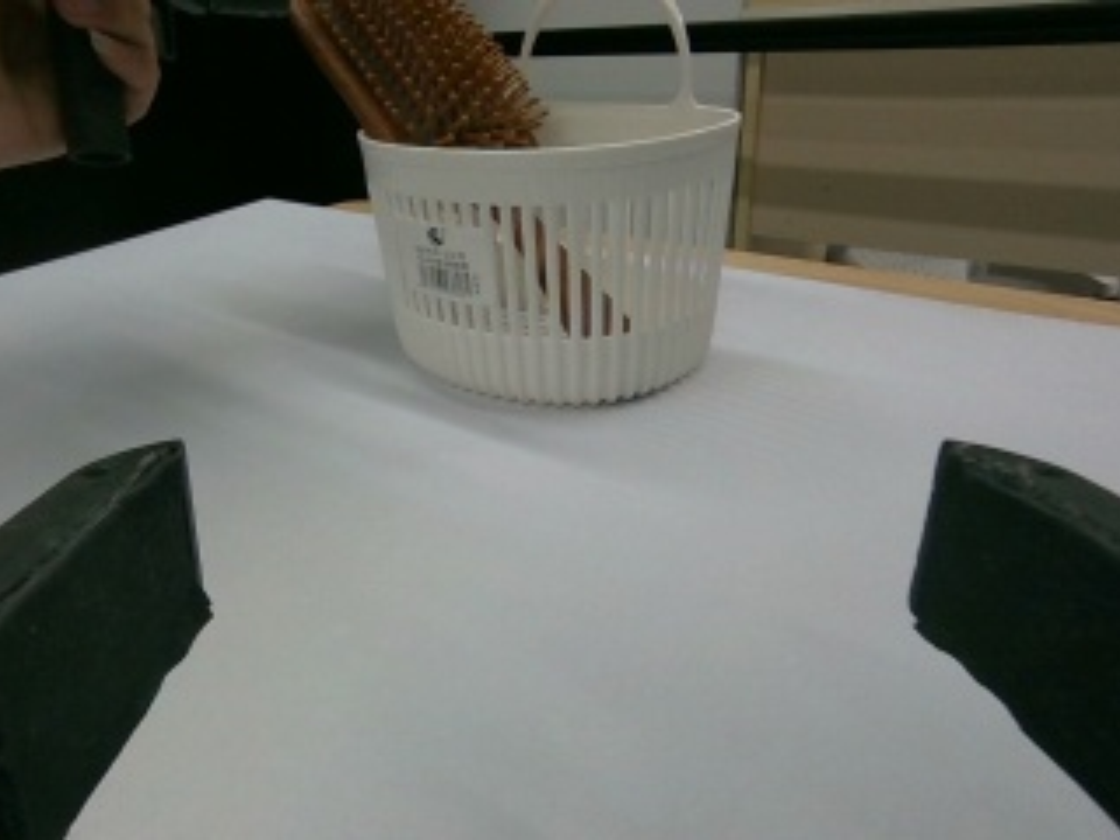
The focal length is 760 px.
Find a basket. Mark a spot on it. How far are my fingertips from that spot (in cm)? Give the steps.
Where the fingertips would meet: at (545, 463), depth ≈ 11.2 cm
Basket: at (551, 243), depth ≈ 27.0 cm
Ahead = object depth − fingertip depth = 27.0 − 11.2 = 15.8 cm
Right of the fingertips ≈ 1.5 cm
Down from the fingertips ≈ -6.9 cm
Straight-line distance = √(ahead² + right² + down²) = √(15.8² + 1.5² + (-6.9)²) = 17.3 cm
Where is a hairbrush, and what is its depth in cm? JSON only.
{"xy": [428, 78], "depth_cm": 32.8}
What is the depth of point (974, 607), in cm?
8.6
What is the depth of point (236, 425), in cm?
31.6
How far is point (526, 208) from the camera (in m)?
0.264
